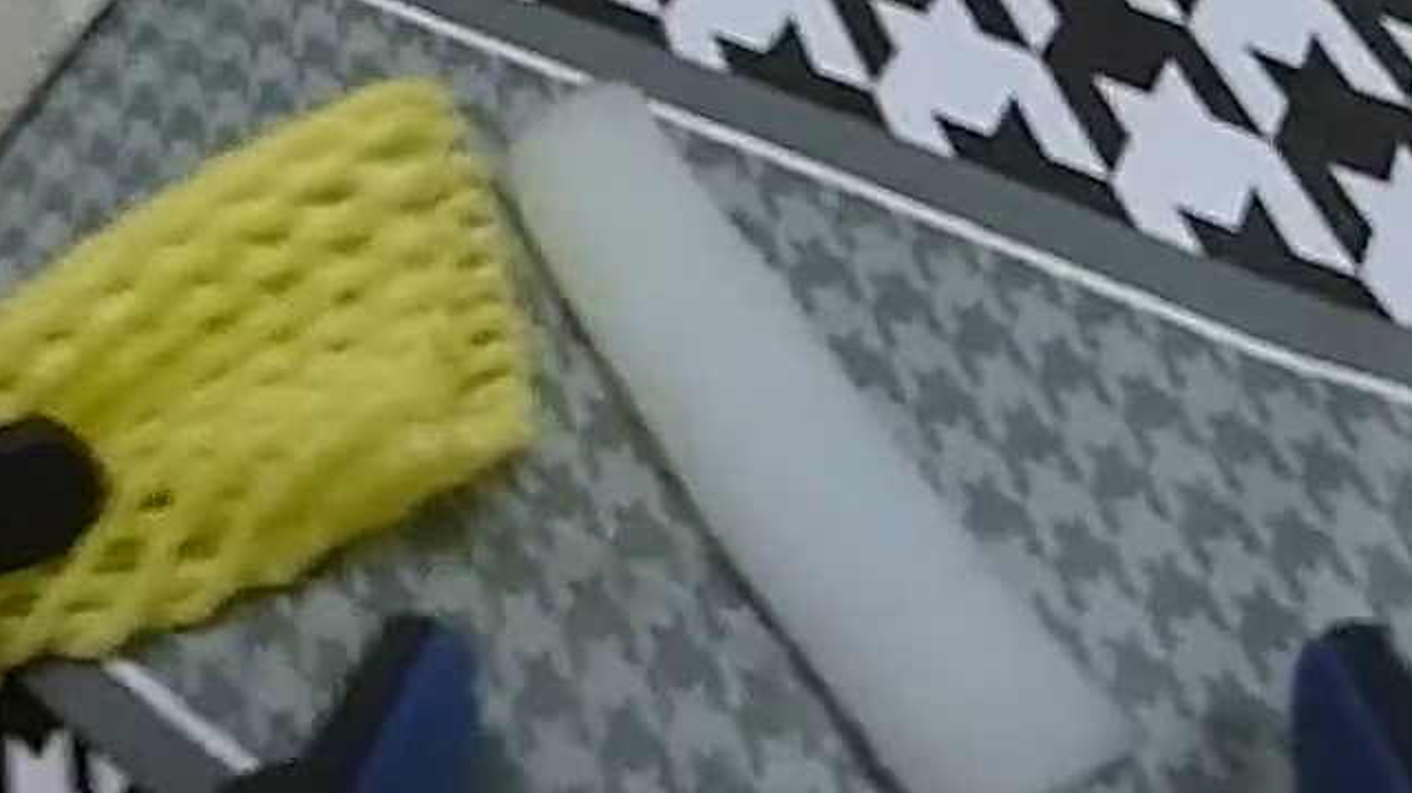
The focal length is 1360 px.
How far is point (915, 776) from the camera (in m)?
0.130
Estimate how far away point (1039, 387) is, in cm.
16.4
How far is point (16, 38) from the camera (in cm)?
18.7
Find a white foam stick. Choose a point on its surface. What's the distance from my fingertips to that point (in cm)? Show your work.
Where the fingertips would meet: at (892, 654), depth ~ 12.9 cm
White foam stick: at (920, 637), depth ~ 13.5 cm
Forward = object depth - fingertip depth = 13.5 - 12.9 = 0.6 cm
Right of the fingertips ~ 0.3 cm
Down from the fingertips ~ 0.0 cm
Distance = sqrt(forward**2 + right**2 + down**2) = sqrt(0.6**2 + 0.3**2 + 0.0**2) = 0.7 cm
